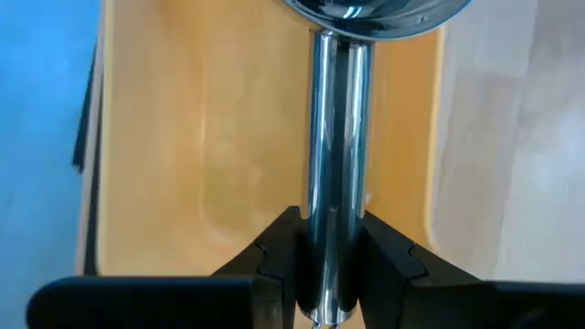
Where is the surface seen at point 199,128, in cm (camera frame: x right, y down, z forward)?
(-5.7, -2.3, 17.8)

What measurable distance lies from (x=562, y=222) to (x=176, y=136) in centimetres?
26.2

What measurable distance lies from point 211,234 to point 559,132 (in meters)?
0.242

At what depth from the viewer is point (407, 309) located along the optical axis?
0.056 metres

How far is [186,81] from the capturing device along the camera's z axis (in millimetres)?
171

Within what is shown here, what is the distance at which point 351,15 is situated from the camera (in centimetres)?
6.6

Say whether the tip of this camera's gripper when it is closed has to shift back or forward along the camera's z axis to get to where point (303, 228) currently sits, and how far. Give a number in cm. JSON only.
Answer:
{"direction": "back", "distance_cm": 2.8}

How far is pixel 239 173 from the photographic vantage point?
181mm

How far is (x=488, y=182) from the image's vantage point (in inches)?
7.83

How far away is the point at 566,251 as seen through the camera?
20.4 cm

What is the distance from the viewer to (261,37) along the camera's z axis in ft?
0.552

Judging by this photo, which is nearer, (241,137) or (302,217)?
(302,217)

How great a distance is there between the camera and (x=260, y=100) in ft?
0.571

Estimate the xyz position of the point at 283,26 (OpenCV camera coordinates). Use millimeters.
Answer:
(-7, -80, 166)

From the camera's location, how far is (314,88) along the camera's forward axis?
75 mm

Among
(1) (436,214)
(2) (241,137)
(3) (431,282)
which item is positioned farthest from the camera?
(1) (436,214)

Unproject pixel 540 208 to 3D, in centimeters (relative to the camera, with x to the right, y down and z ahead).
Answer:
(16.9, 2.9, 20.2)

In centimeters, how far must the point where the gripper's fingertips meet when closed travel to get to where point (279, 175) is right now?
7.5

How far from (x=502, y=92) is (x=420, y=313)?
0.200 metres

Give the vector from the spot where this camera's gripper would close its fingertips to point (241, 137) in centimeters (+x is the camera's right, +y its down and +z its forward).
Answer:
(-4.2, -3.7, 6.9)

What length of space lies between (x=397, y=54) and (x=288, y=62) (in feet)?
0.207

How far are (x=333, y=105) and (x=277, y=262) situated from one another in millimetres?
40

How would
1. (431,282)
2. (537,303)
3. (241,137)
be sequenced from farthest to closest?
(241,137)
(431,282)
(537,303)

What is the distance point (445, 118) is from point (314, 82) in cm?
15.3

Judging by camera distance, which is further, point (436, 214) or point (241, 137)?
point (436, 214)

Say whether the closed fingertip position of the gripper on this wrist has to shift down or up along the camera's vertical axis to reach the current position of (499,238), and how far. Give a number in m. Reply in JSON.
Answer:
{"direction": "down", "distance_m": 0.030}

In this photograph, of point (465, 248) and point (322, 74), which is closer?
point (322, 74)
